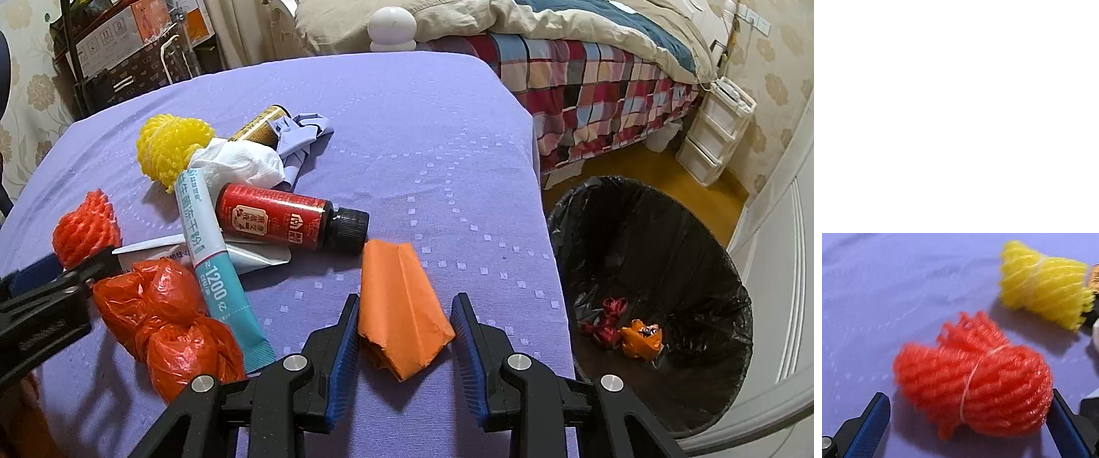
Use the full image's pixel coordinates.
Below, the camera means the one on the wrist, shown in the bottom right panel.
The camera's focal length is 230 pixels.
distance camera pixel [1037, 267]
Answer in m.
Estimated at 0.141 meters.

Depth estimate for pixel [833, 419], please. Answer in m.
Its depth is about 0.123 meters.

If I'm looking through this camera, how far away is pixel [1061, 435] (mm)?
Looks like 89 millimeters.

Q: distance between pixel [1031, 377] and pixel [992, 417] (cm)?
About 2.4 centimeters apart.

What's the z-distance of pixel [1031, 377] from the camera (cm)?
It's 9.4 centimeters away.

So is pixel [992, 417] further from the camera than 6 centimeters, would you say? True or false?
true

